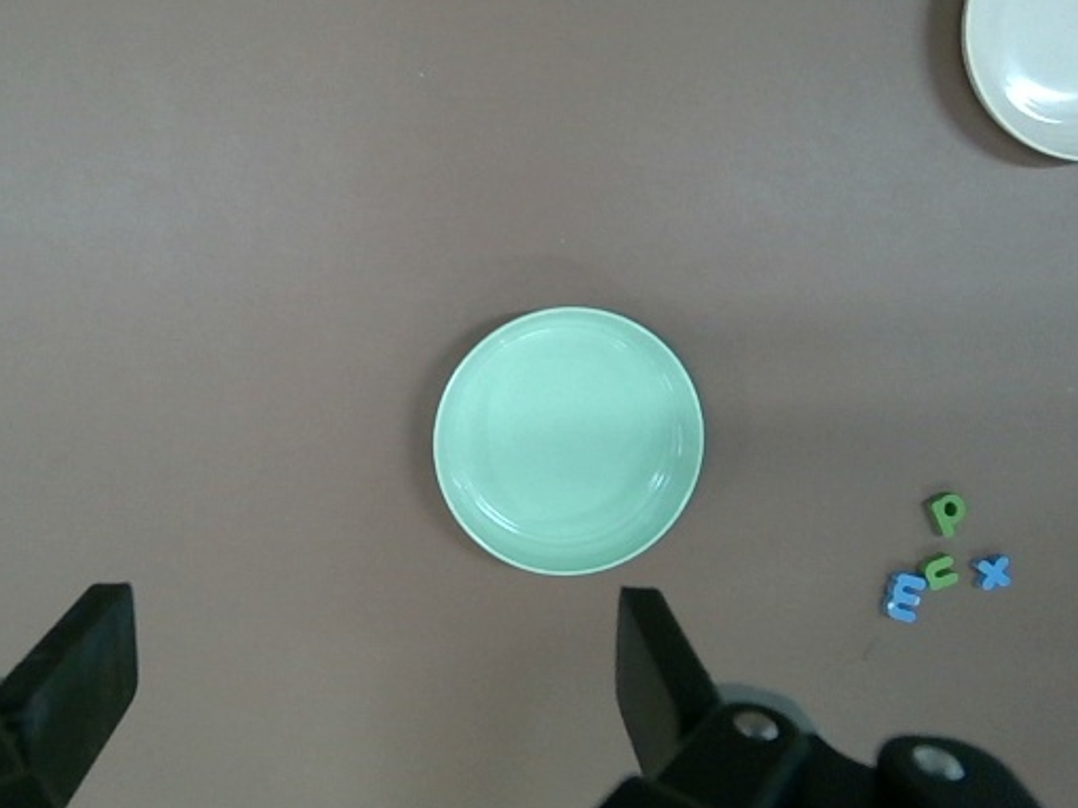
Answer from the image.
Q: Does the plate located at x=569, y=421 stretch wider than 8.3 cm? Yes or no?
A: Yes
